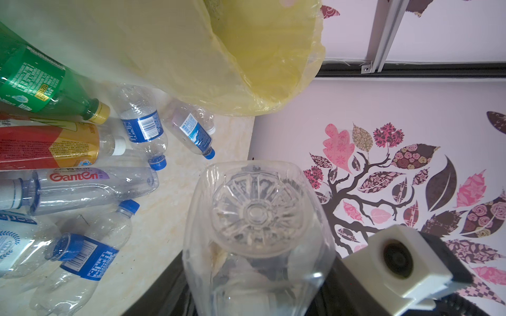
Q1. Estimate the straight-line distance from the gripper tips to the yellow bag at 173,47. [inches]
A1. 4.0 in away.

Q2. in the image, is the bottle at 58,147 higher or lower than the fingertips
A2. In the image, the bottle at 58,147 appears higher than the fingertips.

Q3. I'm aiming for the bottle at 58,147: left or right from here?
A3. The bottle at 58,147? left.

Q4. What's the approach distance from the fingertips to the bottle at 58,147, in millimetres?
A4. I'd say 130 mm.

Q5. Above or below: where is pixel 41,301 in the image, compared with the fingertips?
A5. Pixel 41,301 appears below the fingertips in the image.

